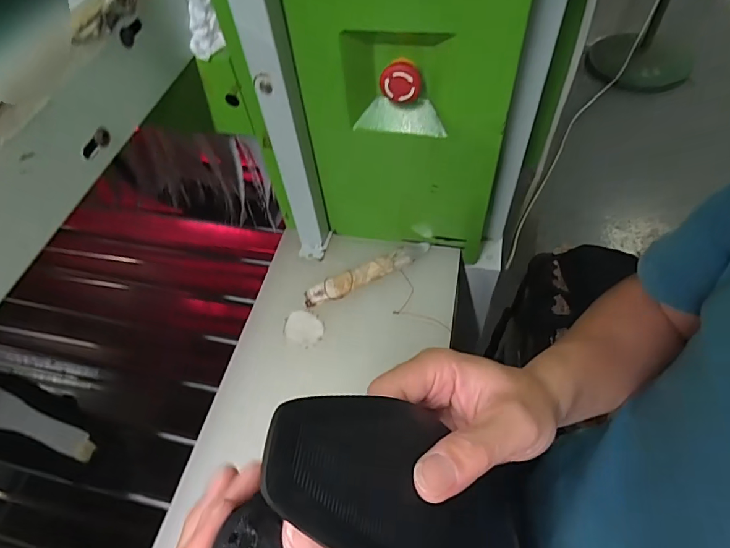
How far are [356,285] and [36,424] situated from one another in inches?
14.77

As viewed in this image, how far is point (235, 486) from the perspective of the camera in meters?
0.197

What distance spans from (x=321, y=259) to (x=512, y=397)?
0.368 metres

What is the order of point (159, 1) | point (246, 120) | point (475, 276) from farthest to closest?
point (475, 276) → point (246, 120) → point (159, 1)

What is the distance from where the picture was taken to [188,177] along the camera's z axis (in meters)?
0.634

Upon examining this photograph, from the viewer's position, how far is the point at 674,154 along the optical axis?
1.739m

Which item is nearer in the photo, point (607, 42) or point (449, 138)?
point (449, 138)

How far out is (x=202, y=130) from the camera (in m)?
0.528

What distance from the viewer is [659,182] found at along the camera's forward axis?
177.0 centimetres

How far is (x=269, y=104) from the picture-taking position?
0.414m

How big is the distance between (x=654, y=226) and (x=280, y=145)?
143.4cm

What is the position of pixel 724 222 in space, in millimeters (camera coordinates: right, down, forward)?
(237, -34, 295)

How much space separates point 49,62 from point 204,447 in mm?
402

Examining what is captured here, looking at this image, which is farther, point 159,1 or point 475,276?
point 475,276

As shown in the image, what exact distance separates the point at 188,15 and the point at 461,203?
1.077 ft

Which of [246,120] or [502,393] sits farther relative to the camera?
[246,120]

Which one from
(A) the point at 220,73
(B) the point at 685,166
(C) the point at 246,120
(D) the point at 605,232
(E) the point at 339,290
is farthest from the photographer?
(B) the point at 685,166

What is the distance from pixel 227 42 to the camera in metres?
0.403

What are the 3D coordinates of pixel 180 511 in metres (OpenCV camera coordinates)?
(-0.194, 0.250, 0.471)

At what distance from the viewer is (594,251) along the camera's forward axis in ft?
2.557

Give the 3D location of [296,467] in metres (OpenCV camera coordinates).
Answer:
(-0.025, 0.071, 0.163)

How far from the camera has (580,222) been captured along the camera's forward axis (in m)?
1.537

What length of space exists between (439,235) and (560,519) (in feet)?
1.063
